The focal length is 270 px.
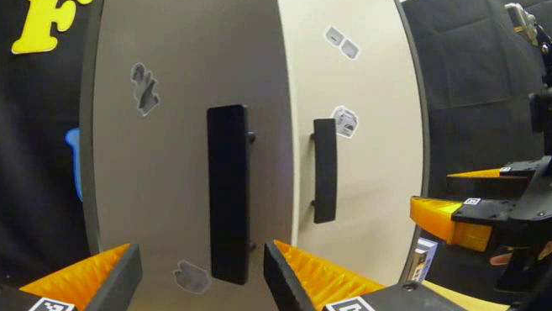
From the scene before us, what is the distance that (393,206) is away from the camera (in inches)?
15.02

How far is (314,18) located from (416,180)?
320mm

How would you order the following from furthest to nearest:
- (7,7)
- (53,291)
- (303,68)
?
1. (7,7)
2. (303,68)
3. (53,291)

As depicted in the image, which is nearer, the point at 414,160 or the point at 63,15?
the point at 414,160

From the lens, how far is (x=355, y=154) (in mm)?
345

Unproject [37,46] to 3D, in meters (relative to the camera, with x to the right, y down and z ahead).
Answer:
(-0.784, -0.404, 0.563)

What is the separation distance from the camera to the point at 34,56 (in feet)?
1.85

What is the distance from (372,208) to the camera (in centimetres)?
36.2

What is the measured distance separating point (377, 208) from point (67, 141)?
2.806 feet

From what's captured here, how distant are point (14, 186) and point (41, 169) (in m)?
0.13

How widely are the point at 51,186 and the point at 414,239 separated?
0.97 metres

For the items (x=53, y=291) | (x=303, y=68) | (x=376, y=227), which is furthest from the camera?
(x=376, y=227)

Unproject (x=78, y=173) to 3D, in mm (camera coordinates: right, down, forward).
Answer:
(-610, 88, 681)

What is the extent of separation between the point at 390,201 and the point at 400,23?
344 millimetres

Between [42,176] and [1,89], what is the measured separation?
0.38m

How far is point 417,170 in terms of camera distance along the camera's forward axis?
40.5 centimetres

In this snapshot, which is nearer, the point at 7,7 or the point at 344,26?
the point at 344,26

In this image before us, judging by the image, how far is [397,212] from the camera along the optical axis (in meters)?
0.39

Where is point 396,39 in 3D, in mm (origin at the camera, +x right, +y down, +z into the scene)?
(222, -208, 394)

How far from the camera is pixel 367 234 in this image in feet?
1.19

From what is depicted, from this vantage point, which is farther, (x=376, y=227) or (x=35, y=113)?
(x=35, y=113)

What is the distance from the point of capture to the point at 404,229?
396 mm

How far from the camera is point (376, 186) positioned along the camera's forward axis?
0.36 meters
